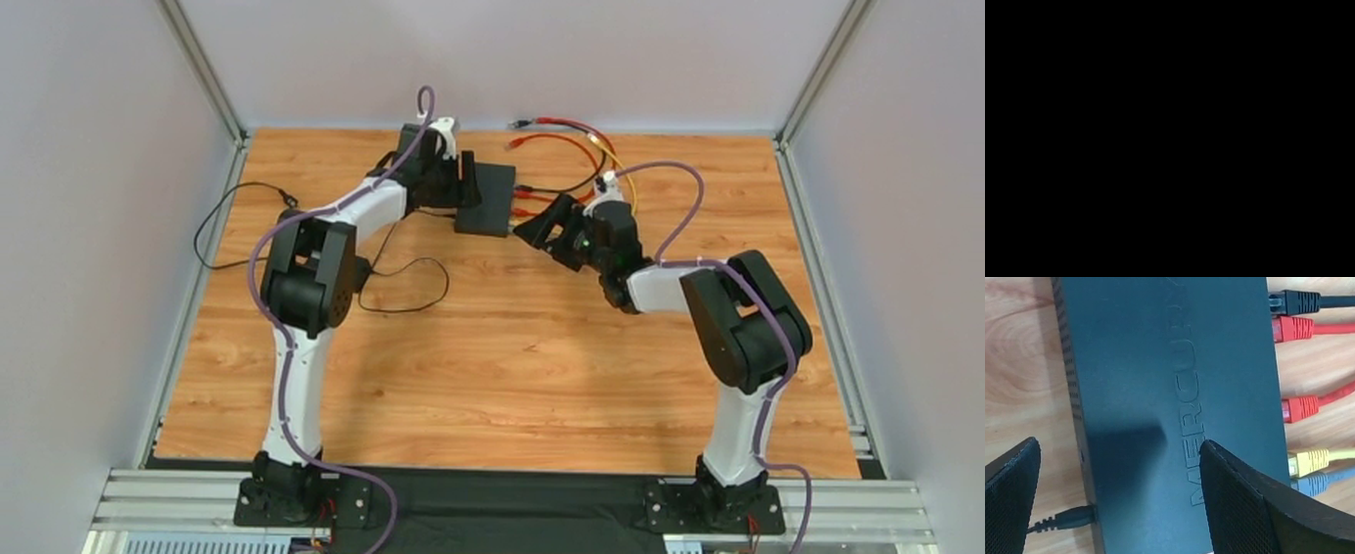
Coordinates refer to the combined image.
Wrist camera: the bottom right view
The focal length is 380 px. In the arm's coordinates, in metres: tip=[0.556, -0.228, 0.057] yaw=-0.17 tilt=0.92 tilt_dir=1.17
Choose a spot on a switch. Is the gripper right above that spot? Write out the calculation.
Switch: pixel (1169, 355)
Going straight down, the gripper lands at: (1110, 446)
Gap right in the picture ~ 0.026 m
Gap up in the picture ~ 0.039 m
Picture right, in the arm's axes = (cos(yaw), sin(yaw)) = (cos(-0.17), sin(-0.17)) = (0.986, -0.169)
Picture up, in the arm's axes = (-sin(yaw), cos(yaw)) = (0.169, 0.986)
Move = gap right * picture right + gap up * picture up = 0.026 * (0.986, -0.169) + 0.039 * (0.169, 0.986) = (0.032, 0.034) m
New position = tip + move = (0.556, -0.228) + (0.032, 0.034) = (0.588, -0.194) m
Distance to move = sqrt(0.032**2 + 0.034**2) = 0.047 m
Lined up (within 0.02 m)? 0.047 >= 0.02, so no
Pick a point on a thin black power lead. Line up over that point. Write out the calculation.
Thin black power lead: pixel (1058, 521)
Going straight down, the gripper lands at: (1110, 446)
Gap right in the picture ~ -0.020 m
Gap up in the picture ~ -0.033 m
Picture right, in the arm's axes = (cos(yaw), sin(yaw)) = (cos(-0.17), sin(-0.17)) = (0.986, -0.169)
Picture up, in the arm's axes = (-sin(yaw), cos(yaw)) = (0.169, 0.986)
Move = gap right * picture right + gap up * picture up = -0.020 * (0.986, -0.169) + (-0.033) * (0.169, 0.986) = (-0.025, -0.029) m
New position = tip + move = (0.556, -0.228) + (-0.025, -0.029) = (0.531, -0.257) m
Distance to move = sqrt((-0.025)**2 + (-0.029)**2) = 0.038 m
Lined up to begin with (within 0.02 m)? 0.038 >= 0.02, so no
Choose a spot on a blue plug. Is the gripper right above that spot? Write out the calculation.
Blue plug: pixel (1311, 483)
Going straight down, the gripper lands at: (1110, 446)
Gap right in the picture ~ 0.116 m
Gap up in the picture ~ -0.025 m
Picture right, in the arm's axes = (cos(yaw), sin(yaw)) = (cos(-0.17), sin(-0.17)) = (0.986, -0.169)
Picture up, in the arm's axes = (-sin(yaw), cos(yaw)) = (0.169, 0.986)
Move = gap right * picture right + gap up * picture up = 0.116 * (0.986, -0.169) + (-0.025) * (0.169, 0.986) = (0.110, -0.044) m
New position = tip + move = (0.556, -0.228) + (0.110, -0.044) = (0.666, -0.272) m
Distance to move = sqrt(0.110**2 + (-0.044)**2) = 0.118 m
Lined up (within 0.02 m)? 0.118 >= 0.02, so no
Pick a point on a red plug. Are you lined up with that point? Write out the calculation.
Red plug: pixel (1291, 329)
Going straight down, the gripper lands at: (1110, 446)
Gap right in the picture ~ 0.099 m
Gap up in the picture ~ 0.058 m
Picture right, in the arm's axes = (cos(yaw), sin(yaw)) = (cos(-0.17), sin(-0.17)) = (0.986, -0.169)
Picture up, in the arm's axes = (-sin(yaw), cos(yaw)) = (0.169, 0.986)
Move = gap right * picture right + gap up * picture up = 0.099 * (0.986, -0.169) + 0.058 * (0.169, 0.986) = (0.107, 0.040) m
New position = tip + move = (0.556, -0.228) + (0.107, 0.040) = (0.663, -0.188) m
Distance to move = sqrt(0.107**2 + 0.040**2) = 0.114 m
Lined up (within 0.02 m)? 0.114 >= 0.02, so no
